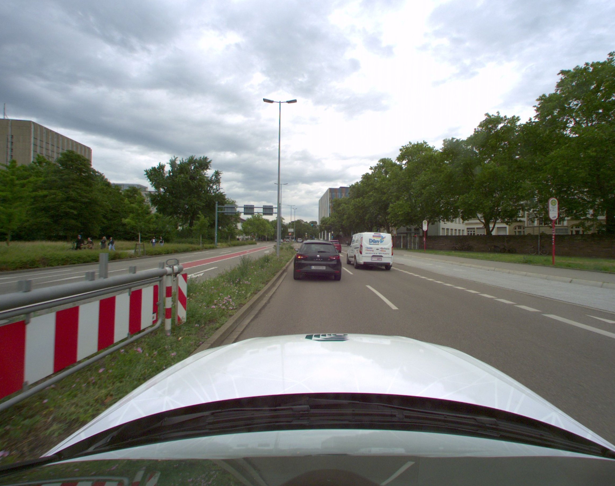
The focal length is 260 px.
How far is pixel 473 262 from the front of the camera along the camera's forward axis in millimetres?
15862

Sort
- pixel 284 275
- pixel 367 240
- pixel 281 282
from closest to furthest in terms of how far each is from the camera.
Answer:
1. pixel 281 282
2. pixel 284 275
3. pixel 367 240

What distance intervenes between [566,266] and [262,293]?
15.0 m

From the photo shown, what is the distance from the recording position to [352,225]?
65.1 metres

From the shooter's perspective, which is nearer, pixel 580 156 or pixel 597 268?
pixel 597 268

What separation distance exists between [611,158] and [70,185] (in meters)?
56.8

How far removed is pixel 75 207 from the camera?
30199mm

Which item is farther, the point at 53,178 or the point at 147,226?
the point at 53,178

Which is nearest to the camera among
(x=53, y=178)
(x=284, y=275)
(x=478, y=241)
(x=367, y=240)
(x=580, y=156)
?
(x=284, y=275)

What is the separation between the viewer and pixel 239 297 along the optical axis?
609 centimetres

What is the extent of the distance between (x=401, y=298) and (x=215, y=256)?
70.2ft

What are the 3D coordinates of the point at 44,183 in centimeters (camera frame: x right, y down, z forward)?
(-2886, -654, 3022)

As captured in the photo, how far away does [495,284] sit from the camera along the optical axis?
9.25m

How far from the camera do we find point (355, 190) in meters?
50.1

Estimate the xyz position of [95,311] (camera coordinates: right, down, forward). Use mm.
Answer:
(-2045, 649, 2666)

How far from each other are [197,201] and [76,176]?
20800 millimetres

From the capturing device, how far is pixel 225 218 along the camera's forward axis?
70306 mm

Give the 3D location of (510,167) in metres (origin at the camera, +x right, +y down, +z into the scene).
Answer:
(23.36, -8.56, 28.07)

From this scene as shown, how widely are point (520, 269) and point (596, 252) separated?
71.5ft

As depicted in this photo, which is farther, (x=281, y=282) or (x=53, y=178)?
(x=53, y=178)

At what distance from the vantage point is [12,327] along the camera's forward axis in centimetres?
201

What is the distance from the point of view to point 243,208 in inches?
1799

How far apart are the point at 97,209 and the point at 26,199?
6613 mm
